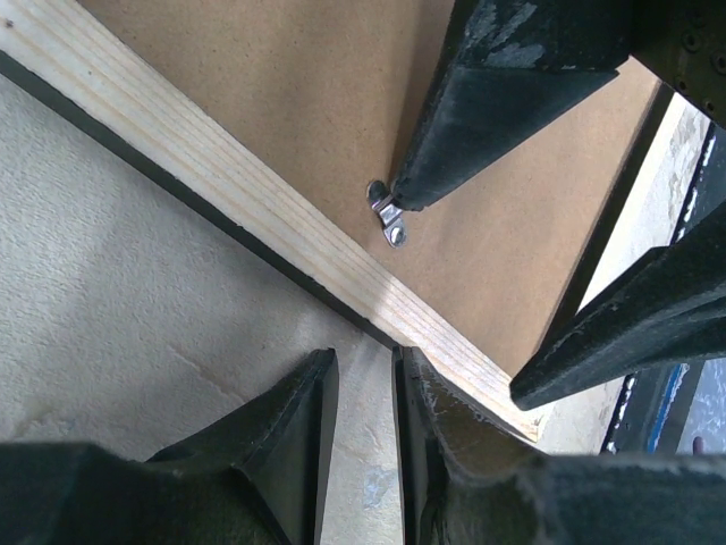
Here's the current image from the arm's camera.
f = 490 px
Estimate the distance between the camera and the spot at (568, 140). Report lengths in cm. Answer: 20.1 cm.
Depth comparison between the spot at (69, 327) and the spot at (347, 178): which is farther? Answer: The spot at (347, 178).
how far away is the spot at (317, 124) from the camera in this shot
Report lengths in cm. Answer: 12.8 cm.
